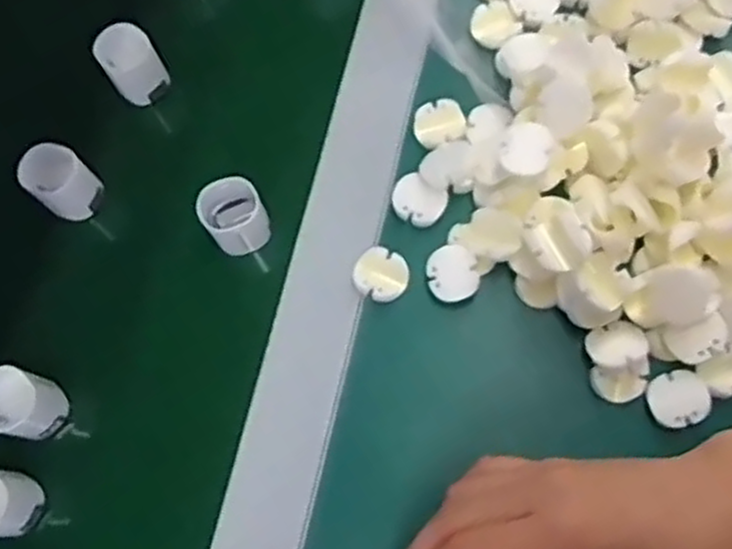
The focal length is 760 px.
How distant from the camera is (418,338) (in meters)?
0.385

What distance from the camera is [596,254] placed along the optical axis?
347 mm

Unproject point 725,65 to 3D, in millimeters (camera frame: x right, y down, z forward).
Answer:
(192, -112, 401)

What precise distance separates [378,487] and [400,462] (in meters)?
0.016

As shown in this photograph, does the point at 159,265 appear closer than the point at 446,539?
No

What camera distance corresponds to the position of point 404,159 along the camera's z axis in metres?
0.403

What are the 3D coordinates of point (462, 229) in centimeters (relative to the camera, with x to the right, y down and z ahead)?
(4.8, -2.2, 38.1)

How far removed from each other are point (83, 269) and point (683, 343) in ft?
1.029

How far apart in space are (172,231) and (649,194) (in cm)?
26.1

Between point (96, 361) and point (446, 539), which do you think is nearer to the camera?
point (446, 539)

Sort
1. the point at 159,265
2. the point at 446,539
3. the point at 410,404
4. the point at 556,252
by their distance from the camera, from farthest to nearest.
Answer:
1. the point at 159,265
2. the point at 410,404
3. the point at 556,252
4. the point at 446,539

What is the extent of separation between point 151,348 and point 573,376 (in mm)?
230

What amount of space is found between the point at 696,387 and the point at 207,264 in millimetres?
271

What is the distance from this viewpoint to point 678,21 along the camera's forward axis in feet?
1.334

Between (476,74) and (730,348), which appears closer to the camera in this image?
(730,348)

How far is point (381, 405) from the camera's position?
38.1 cm

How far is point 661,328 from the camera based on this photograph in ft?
1.160

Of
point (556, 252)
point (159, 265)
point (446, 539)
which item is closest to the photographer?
point (446, 539)

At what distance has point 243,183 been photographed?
15.19 inches

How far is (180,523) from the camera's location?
41.7cm

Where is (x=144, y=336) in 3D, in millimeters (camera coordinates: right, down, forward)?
(-124, 35, 428)

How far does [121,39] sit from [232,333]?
6.86 inches

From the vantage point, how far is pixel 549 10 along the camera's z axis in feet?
1.382
